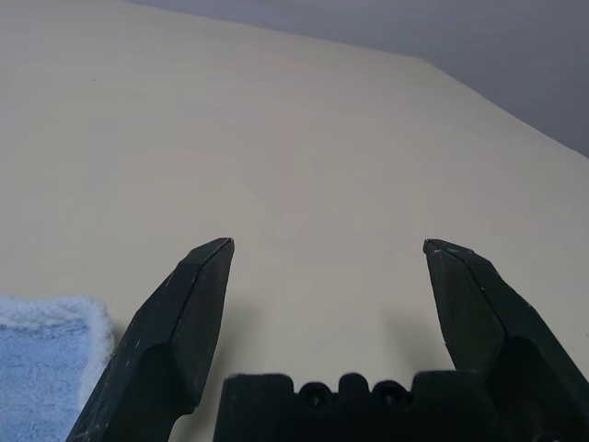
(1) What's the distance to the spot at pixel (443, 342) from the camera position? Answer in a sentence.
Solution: The depth is 167 mm.
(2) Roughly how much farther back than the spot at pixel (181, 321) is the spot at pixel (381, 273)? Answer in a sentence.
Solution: The spot at pixel (381, 273) is 117 mm farther back.
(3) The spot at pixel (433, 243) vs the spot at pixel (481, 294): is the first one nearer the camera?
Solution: No
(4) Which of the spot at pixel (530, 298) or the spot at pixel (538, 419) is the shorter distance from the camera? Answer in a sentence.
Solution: I'd say the spot at pixel (538, 419).
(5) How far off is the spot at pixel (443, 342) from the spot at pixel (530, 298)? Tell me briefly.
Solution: Approximately 80 mm.
